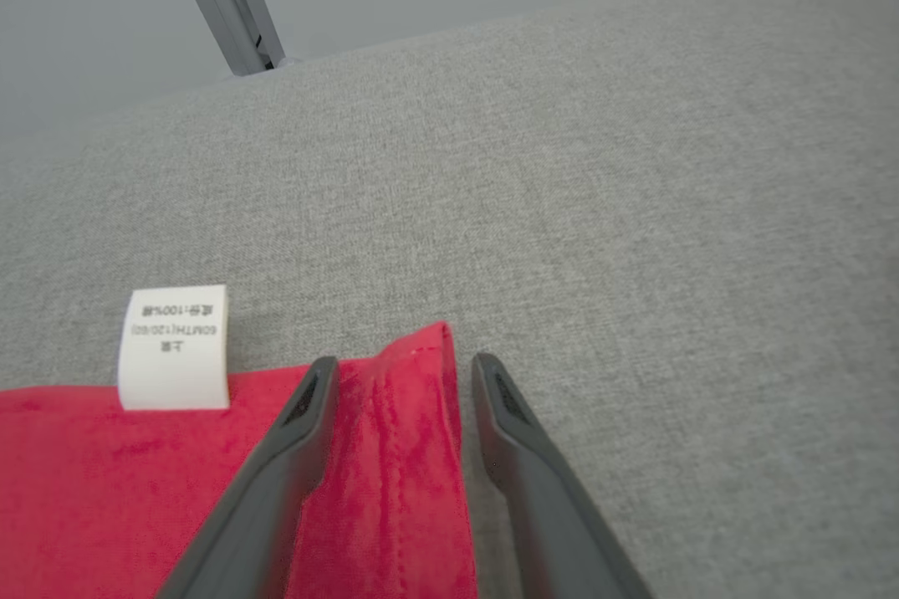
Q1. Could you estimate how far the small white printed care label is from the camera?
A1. Roughly 0.101 m from the viewpoint.

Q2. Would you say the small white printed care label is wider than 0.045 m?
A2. no

